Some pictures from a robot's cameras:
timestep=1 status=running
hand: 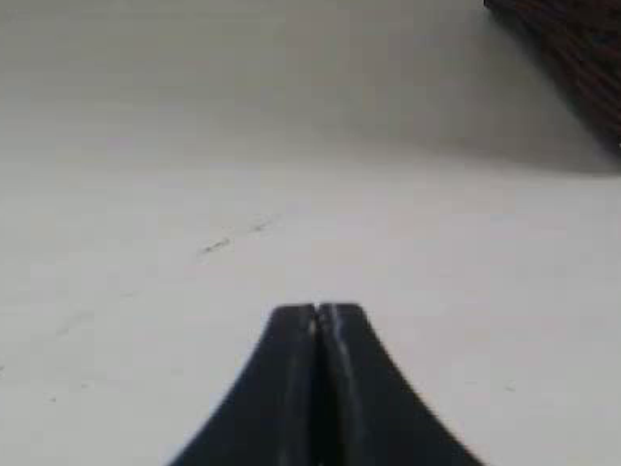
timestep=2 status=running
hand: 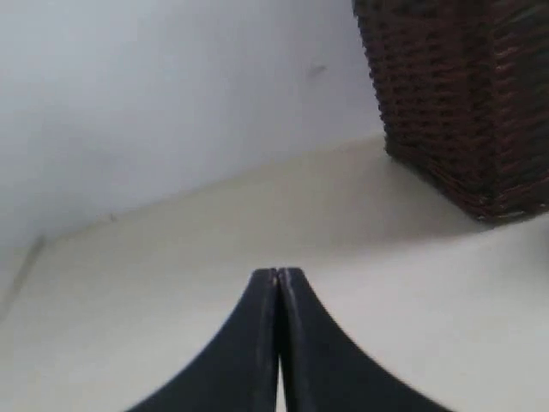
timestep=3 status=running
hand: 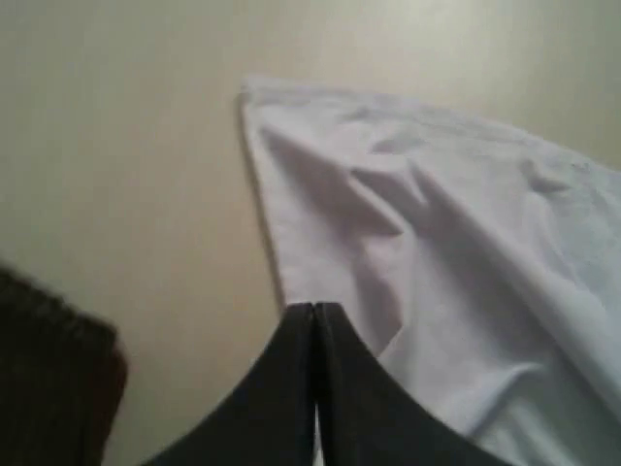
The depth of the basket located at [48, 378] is 27.3 centimetres.
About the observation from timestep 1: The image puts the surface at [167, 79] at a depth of 49.2 centimetres.
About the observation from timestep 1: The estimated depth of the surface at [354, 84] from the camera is 49.5 centimetres.
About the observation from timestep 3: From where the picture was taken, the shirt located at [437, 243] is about 32.7 centimetres away.
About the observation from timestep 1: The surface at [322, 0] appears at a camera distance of 59.0 centimetres.
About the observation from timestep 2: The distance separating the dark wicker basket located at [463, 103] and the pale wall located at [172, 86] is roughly 41.3 centimetres.
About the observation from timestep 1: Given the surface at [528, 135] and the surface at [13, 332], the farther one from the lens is the surface at [528, 135].
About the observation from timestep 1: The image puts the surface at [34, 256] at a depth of 36.7 centimetres.
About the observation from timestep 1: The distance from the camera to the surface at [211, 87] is 48.7 centimetres.
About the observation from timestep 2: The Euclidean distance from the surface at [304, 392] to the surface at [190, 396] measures 1.7 centimetres.
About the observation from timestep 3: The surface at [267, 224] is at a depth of 32.6 centimetres.
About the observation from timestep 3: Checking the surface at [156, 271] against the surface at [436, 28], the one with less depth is the surface at [156, 271].
